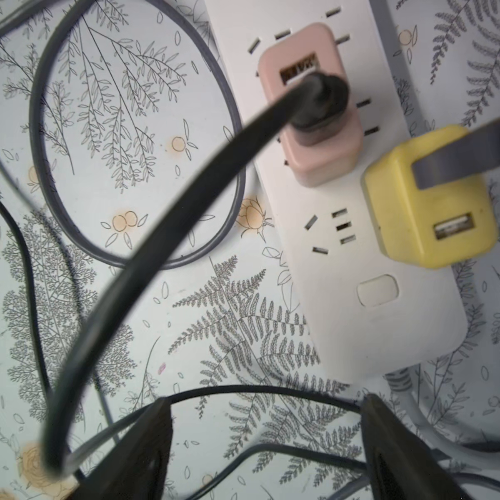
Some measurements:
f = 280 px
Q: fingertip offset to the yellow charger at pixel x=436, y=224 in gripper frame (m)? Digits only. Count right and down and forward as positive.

(+0.054, -0.055, +0.022)

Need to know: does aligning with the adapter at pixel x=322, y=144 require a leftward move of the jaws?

no

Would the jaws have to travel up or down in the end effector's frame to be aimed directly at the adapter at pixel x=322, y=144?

up

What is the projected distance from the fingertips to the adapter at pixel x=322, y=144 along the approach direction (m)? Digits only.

0.033

